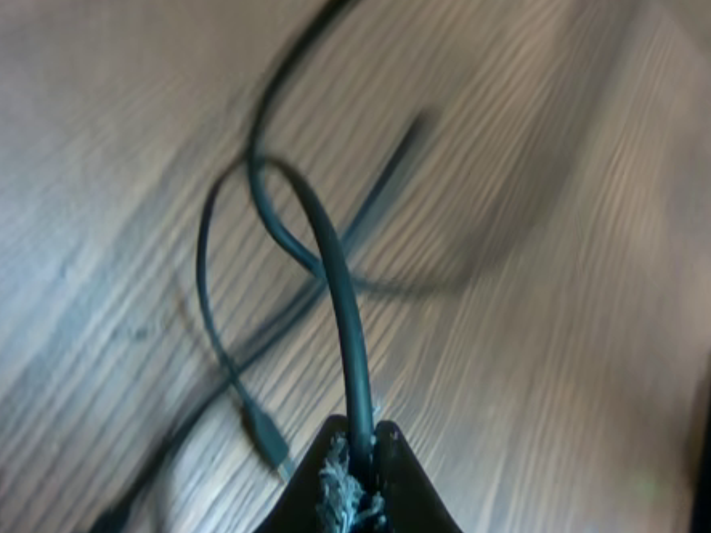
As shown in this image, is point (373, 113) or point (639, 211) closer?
point (373, 113)

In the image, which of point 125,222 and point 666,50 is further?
point 666,50

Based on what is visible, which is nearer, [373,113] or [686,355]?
[373,113]

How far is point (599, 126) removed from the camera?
19.91 inches

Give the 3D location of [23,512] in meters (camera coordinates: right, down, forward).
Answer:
(-0.139, 0.103, 0.222)

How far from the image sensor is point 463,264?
37.4 centimetres

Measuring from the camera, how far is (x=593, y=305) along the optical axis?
43.3 cm

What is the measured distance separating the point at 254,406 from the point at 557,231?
11.48 inches

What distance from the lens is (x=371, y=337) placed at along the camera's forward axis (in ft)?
1.058

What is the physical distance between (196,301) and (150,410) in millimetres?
58

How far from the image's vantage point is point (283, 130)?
1.077 feet

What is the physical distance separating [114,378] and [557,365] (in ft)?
1.006

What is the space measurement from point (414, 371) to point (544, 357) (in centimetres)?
12.1

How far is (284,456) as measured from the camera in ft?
0.916

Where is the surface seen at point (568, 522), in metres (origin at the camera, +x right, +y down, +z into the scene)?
(0.150, 0.180, 0.363)

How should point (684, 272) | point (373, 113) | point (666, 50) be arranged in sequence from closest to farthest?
point (373, 113) → point (684, 272) → point (666, 50)

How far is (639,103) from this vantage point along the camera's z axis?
557 millimetres

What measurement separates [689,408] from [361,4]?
45.0 cm

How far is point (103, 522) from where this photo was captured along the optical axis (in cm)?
23.4

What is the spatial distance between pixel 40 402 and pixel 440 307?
0.234 metres

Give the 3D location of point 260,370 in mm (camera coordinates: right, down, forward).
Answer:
(-51, 56, 284)

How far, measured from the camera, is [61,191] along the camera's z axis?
25.9cm

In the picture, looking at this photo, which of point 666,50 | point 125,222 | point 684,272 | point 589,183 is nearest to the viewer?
point 125,222
